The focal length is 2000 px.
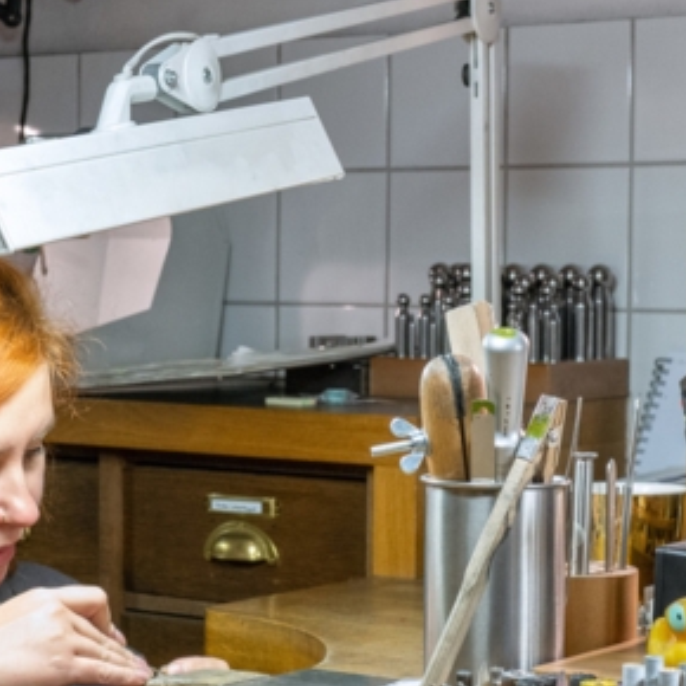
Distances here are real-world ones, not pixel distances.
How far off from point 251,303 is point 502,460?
1864 millimetres

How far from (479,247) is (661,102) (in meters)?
0.98

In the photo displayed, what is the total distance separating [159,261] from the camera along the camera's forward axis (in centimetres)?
295

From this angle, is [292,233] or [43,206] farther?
[292,233]

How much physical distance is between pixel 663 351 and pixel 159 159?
5.55 ft

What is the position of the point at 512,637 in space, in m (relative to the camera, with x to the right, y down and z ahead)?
(0.11, 0.19, 1.33)

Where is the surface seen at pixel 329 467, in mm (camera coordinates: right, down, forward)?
(-16, 155, 2497)

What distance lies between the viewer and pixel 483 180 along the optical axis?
1924mm

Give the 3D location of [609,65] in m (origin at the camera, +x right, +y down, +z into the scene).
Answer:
(0.38, -0.40, 2.87)

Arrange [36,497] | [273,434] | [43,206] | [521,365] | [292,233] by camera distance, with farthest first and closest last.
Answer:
[292,233], [273,434], [36,497], [521,365], [43,206]

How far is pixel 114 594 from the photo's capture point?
2.62m

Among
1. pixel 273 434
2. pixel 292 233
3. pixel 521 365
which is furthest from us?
pixel 292 233

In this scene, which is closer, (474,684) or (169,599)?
(474,684)

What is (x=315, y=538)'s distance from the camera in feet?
8.21

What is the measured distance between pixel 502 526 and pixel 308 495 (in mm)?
1255

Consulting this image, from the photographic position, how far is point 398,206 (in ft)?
10.0

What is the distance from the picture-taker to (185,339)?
3.04 metres

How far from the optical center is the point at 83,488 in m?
2.69

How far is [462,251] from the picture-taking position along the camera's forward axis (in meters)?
2.99

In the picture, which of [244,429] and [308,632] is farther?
[244,429]

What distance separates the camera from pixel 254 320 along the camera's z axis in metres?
3.18

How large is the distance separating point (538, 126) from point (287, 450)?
0.72m

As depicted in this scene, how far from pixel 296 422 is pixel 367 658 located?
0.95m
